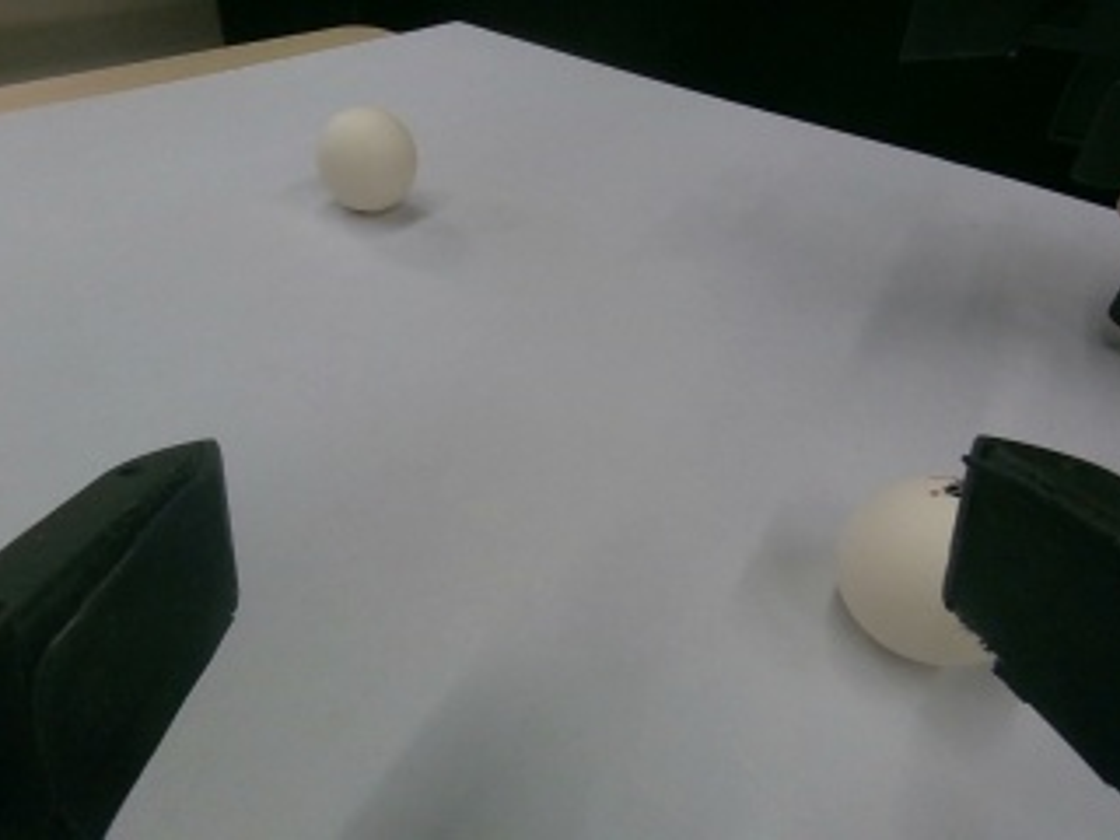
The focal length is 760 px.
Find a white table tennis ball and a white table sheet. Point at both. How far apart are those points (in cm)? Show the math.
White table tennis ball: pixel (901, 530), depth ≈ 15.5 cm
White table sheet: pixel (558, 390), depth ≈ 23.4 cm
Offset in the image plane ≈ 7.3 cm
Depth offset = 23.4 - 15.5 = 7.9 cm
Total distance = √(offset in the image plane² + depth offset²) = √(7.3² + 7.9²) = 10.8 cm
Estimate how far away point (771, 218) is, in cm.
35.3
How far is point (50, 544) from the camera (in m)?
0.063
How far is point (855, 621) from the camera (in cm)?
17.8
